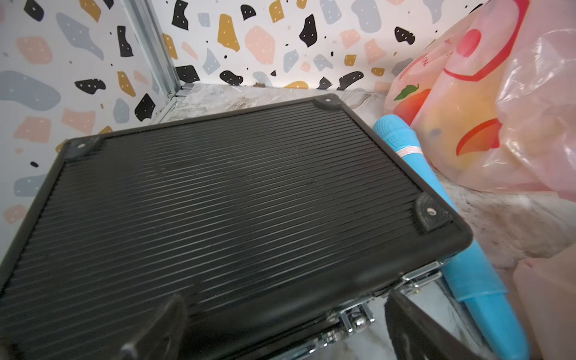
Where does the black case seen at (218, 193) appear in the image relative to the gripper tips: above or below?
The black case seen at (218, 193) appears above the gripper tips in the image.
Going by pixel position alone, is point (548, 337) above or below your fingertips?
Point (548, 337) appears below the fingertips in the photo.
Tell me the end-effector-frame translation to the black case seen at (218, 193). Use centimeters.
Relative to the gripper's fingertips, the black case is positioned 5.0cm to the left, 1.5cm up and 7.2cm forward.
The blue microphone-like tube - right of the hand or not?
Yes
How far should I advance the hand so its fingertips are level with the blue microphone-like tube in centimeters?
The axial distance from the jaws to the blue microphone-like tube is 4.4cm.
